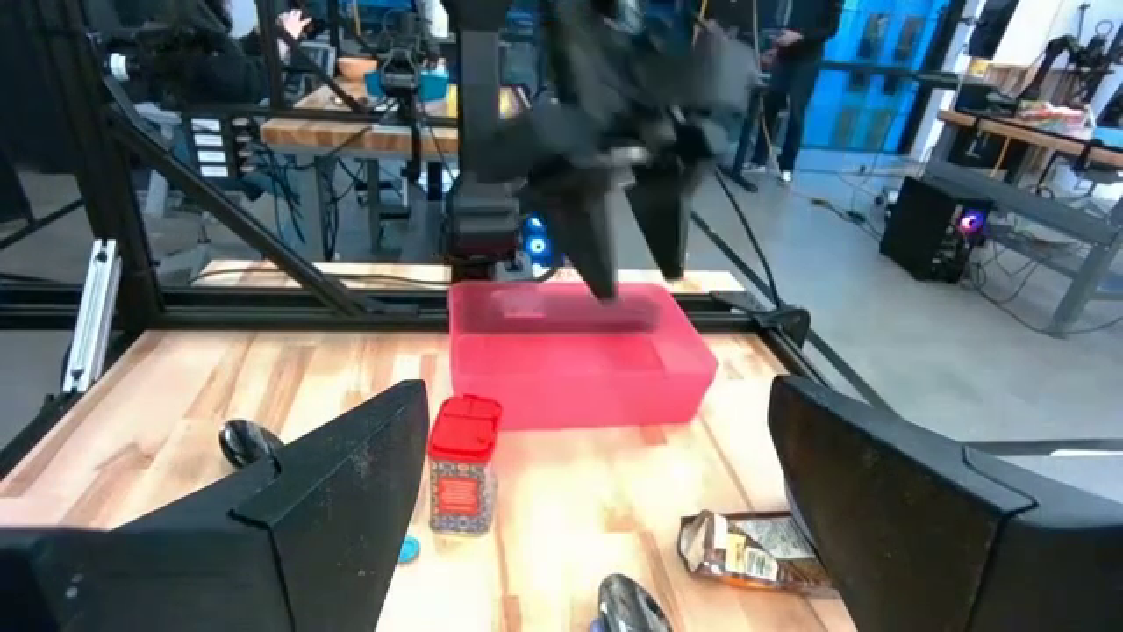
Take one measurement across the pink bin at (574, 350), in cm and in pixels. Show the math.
Physical size ≈ 27.8 cm
Opposite edges: (451, 356), (713, 356)
Size in the image = 713 - 451 = 262 px
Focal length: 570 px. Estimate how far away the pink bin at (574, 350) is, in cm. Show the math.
Depth = focal length · physical size / size in the image = 570 · 27.8 / 262 = 60.5 cm
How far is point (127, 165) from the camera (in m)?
0.542
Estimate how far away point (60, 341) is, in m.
0.608
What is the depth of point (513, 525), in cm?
43.7
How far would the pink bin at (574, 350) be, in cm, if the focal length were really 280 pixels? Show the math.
Depth = focal length · physical size / size in the image = 280 · 27.8 / 262 = 29.7 cm
